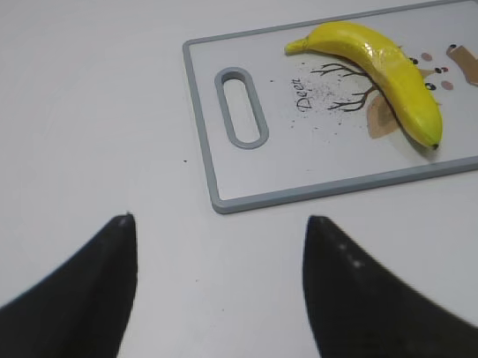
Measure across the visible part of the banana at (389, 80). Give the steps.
Physical span ≈ 15.8 cm
Edges: (313, 30), (440, 115)
Span in pixels = √((440 - 313)² + (115 - 30)²) = 153 px
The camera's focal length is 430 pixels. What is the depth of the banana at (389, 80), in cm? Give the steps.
Depth = focal length · physical span / span in pixels = 430 · 15.8 / 153 = 44.4 cm
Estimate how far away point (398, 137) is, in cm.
40.5
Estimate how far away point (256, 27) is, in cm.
52.0
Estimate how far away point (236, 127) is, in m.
0.425
